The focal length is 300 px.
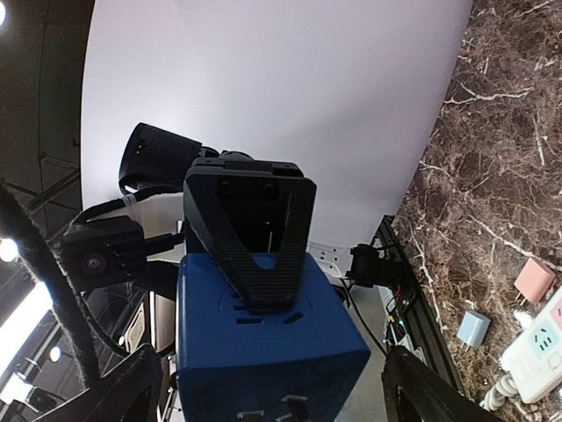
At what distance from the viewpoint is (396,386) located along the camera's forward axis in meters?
0.08

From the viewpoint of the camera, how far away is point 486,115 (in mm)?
438

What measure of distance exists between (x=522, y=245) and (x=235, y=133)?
655mm

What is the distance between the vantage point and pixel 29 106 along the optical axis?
215.3 centimetres

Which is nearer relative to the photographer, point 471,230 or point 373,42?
point 471,230

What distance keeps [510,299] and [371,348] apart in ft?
1.36

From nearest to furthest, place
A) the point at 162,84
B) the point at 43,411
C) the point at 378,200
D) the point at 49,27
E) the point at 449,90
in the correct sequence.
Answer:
the point at 43,411 → the point at 449,90 → the point at 162,84 → the point at 378,200 → the point at 49,27

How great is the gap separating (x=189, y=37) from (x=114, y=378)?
0.74m

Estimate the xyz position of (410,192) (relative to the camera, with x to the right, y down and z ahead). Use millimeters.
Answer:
(345, -47, 700)

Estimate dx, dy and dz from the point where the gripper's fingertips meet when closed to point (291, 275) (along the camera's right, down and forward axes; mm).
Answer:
(6, -30, 9)

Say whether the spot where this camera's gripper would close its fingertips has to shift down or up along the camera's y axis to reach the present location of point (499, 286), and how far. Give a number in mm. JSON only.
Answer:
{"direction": "down", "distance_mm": 55}

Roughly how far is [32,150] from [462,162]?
350.2 cm

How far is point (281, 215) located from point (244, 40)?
2.046 feet

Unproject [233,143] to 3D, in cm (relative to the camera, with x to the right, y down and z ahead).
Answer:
(-10.1, -17.3, 74.9)

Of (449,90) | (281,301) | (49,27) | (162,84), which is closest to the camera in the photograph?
(281,301)

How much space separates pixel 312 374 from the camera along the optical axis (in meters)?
0.08

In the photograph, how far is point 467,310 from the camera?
0.39m

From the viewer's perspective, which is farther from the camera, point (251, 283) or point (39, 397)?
point (39, 397)

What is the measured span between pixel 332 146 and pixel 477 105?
1.194ft

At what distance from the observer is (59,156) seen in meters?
2.85

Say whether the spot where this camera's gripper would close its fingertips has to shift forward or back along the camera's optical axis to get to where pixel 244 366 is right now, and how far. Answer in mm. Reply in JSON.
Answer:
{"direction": "back", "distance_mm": 21}

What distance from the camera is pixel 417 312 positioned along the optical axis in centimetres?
53.3

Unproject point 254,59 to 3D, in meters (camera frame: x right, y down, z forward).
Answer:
(-0.043, -0.356, 0.643)

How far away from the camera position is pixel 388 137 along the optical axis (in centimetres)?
70.1

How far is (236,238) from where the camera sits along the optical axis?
0.12 metres

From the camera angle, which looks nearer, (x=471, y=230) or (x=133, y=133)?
(x=133, y=133)

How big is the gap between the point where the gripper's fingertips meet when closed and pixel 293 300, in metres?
0.02
